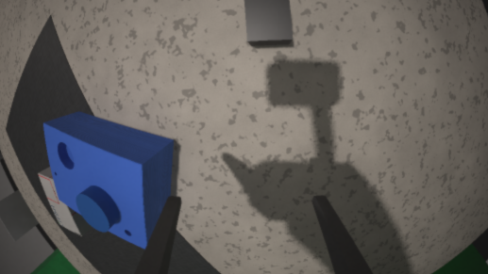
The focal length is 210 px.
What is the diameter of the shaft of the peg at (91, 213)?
around 3.6 cm
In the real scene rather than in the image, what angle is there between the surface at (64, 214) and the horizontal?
around 1°
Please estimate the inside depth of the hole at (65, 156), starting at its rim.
around 1.1 cm
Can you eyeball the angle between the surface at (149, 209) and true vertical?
around 0°
